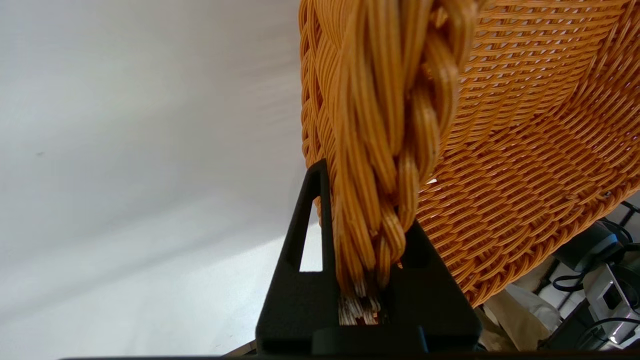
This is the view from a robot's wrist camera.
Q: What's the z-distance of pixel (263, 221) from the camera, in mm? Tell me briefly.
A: Pixel (263, 221) lies at roughly 270 millimeters from the camera.
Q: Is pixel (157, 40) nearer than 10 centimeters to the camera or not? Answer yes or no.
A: no
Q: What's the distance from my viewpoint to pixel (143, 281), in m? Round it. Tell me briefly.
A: The depth of pixel (143, 281) is 0.25 meters.
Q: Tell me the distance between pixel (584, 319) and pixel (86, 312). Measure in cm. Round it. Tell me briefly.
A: Between pixel (584, 319) and pixel (86, 312), the distance is 70 centimeters.
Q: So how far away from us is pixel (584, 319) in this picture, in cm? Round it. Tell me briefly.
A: Pixel (584, 319) sits 54 centimeters from the camera.
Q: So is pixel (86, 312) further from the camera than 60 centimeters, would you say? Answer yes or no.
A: no
